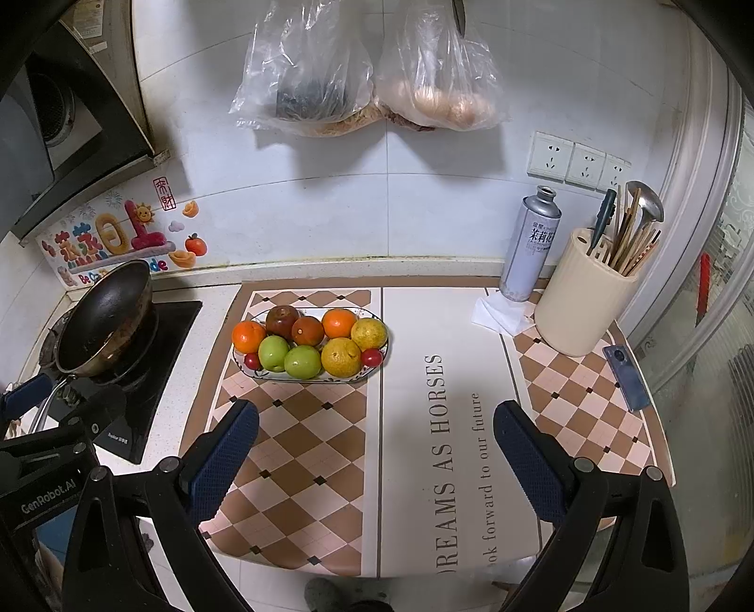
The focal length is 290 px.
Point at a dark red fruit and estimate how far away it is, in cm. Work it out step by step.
Position in the image: (282, 321)
Edge pixels: (275, 334), (288, 305)
Size in the image = sqrt((288 - 275)^2 + (334 - 305)^2) = 32 px
Real size ≈ 5.6 cm
Depth = focal length * real size / size in the image = 290 * 5.6 / 32 = 50.8 cm
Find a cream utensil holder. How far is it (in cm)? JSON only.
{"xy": [585, 297], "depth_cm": 39.1}
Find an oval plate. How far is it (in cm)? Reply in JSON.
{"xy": [274, 375], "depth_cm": 46.4}
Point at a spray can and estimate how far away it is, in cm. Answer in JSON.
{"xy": [528, 245], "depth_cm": 48.1}
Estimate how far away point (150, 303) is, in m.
0.46
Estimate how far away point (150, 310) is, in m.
0.47
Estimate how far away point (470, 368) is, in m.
0.48
